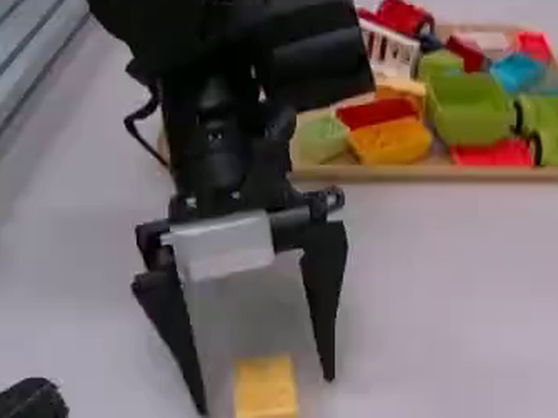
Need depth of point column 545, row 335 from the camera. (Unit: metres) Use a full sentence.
Looking through the camera, point column 545, row 335 is about 0.393 metres away.

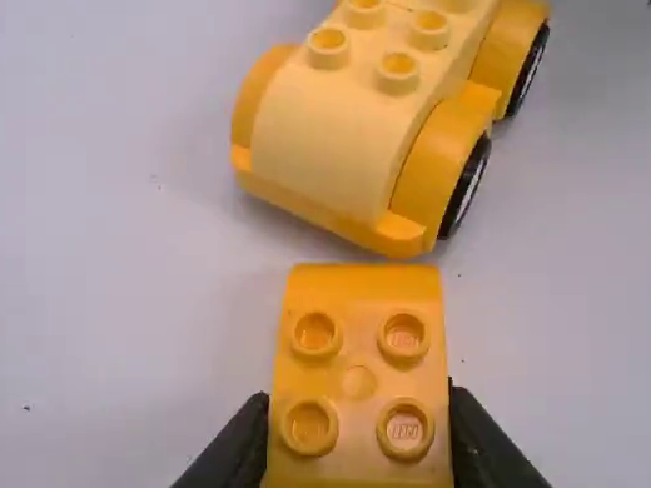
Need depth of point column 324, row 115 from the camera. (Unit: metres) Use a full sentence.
Looking through the camera, point column 324, row 115 is about 0.100 metres away.

